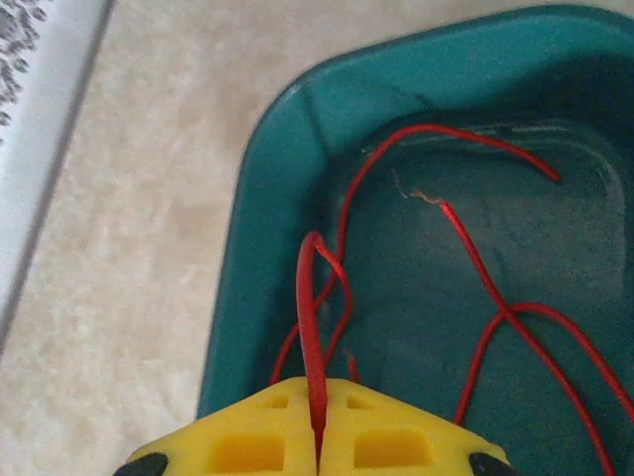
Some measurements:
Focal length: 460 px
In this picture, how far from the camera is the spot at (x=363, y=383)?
about 0.220 m
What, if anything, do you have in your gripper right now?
I have a red wire between my yellow fingers.
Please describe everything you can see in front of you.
A dark teal plastic container with rounded corners sits on a beige, mottled surface, with several red wires lying inside it. My yellow gripper fingers are at the bottom of the view with a red wire between them. A pale object with a speckled dark pattern runs along the left edge.
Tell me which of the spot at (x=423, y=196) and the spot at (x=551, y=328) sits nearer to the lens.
the spot at (x=551, y=328)
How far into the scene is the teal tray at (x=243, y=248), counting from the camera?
about 0.204 m
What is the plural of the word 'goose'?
Geese
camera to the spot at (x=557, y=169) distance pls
about 0.192 m
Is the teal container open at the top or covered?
Open at the top
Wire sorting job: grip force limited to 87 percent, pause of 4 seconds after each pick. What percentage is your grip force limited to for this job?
87 percent
